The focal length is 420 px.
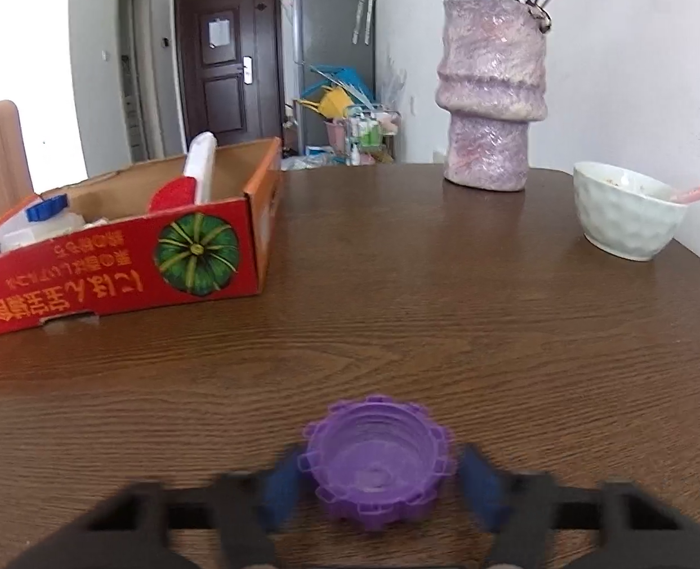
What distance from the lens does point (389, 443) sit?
0.142 meters

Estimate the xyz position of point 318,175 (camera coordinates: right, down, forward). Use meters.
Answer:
(-0.044, -0.148, 0.556)

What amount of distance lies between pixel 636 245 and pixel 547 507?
1.099 ft

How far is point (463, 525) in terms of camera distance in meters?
0.132

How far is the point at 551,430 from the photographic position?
0.555 ft

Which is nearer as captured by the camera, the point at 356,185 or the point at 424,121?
the point at 356,185

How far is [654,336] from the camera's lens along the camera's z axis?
22.8cm

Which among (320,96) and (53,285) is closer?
(53,285)

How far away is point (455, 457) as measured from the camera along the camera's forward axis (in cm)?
16.1

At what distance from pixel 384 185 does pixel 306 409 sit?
0.364 m

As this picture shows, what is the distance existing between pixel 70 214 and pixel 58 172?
2.728 m

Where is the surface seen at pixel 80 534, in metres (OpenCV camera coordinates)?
(-0.049, 0.041, 0.053)

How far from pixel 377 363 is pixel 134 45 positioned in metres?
4.256

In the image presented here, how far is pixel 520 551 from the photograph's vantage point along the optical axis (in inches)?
2.14

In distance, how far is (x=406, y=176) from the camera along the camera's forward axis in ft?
1.781

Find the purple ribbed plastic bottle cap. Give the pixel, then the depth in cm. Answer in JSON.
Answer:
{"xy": [378, 469], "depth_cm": 13.3}

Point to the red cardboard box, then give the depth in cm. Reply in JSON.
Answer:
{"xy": [96, 280], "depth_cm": 26.2}

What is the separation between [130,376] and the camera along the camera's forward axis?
0.218 meters

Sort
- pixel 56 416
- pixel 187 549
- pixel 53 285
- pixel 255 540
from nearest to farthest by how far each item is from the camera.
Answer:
pixel 255 540
pixel 187 549
pixel 56 416
pixel 53 285
